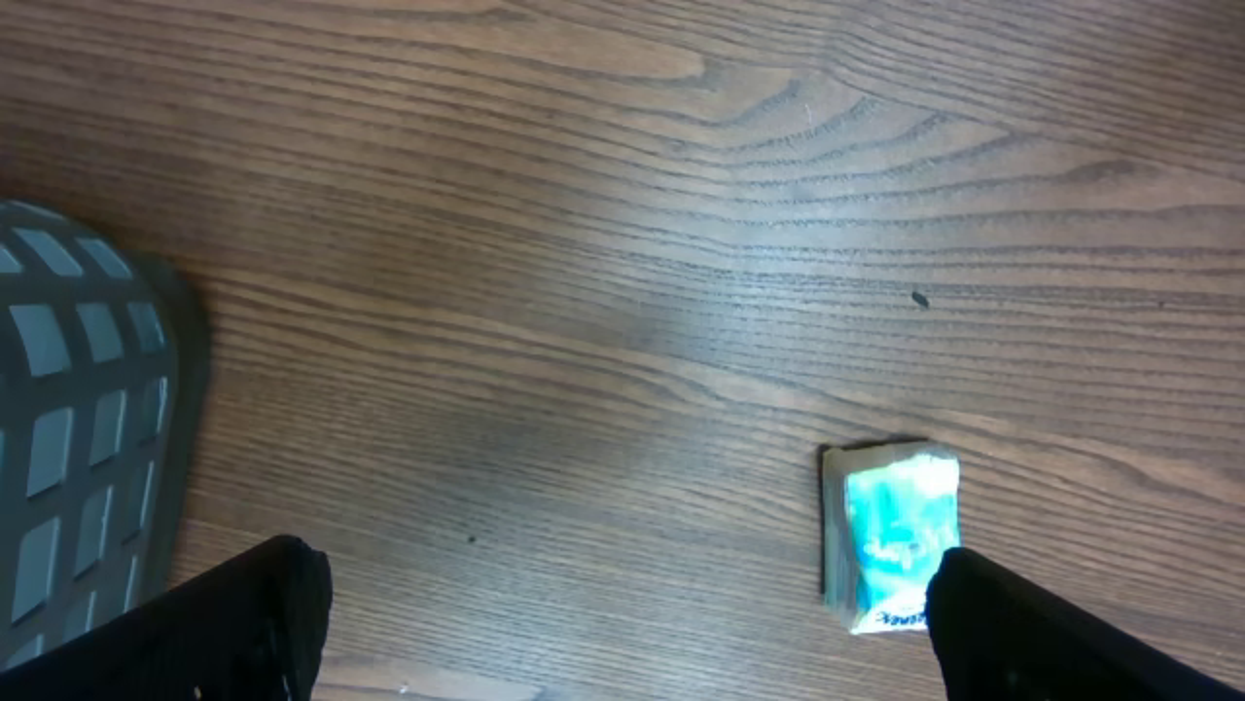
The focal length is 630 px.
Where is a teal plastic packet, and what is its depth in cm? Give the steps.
Pixel: (888, 483)
Edges: (825, 539), (958, 535)
Apparent span = √((958 - 825)² + (539 - 535)²) = 133 px
True span ≈ 5.1 cm
Depth = focal length · true span / apparent span = 630 · 5.1 / 133 = 24.2 cm
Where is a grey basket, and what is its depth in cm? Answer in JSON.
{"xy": [102, 318], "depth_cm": 18.4}
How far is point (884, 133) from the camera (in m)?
0.26
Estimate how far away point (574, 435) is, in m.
0.27
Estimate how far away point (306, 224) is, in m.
0.26
